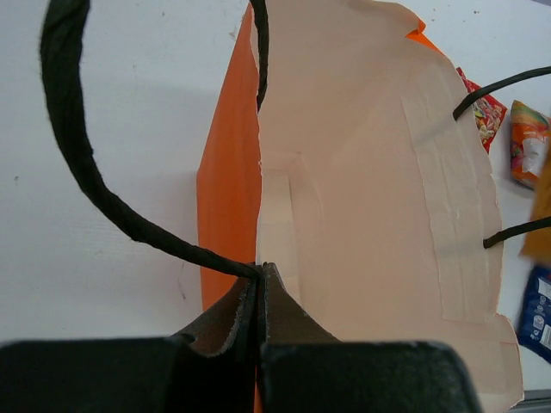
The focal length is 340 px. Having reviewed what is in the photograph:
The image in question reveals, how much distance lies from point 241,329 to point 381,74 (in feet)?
0.693

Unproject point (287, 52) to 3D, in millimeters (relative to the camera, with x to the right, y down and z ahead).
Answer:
(4, -103, 220)

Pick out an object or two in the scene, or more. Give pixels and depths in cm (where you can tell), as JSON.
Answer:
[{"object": "red packet", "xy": [485, 115], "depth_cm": 50.0}, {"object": "orange packet", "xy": [526, 142], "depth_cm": 51.3}, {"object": "dark cord handle", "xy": [95, 185]}]

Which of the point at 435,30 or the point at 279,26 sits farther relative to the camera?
the point at 435,30

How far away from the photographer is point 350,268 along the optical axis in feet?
1.073

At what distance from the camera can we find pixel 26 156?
356mm

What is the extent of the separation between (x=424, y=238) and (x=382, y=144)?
81 mm

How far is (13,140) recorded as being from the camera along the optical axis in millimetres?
357

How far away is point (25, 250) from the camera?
33.5 cm

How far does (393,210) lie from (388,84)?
3.74 inches

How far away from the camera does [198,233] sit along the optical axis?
1.228ft

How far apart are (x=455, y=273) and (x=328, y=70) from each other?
16.2 cm

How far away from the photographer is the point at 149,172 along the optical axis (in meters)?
0.387

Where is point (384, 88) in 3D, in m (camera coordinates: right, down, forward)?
(0.074, -0.087, 0.240)

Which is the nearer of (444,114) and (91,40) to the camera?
(444,114)

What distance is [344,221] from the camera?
335mm

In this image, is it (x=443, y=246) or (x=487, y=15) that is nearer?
(x=443, y=246)

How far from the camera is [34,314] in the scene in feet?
1.066
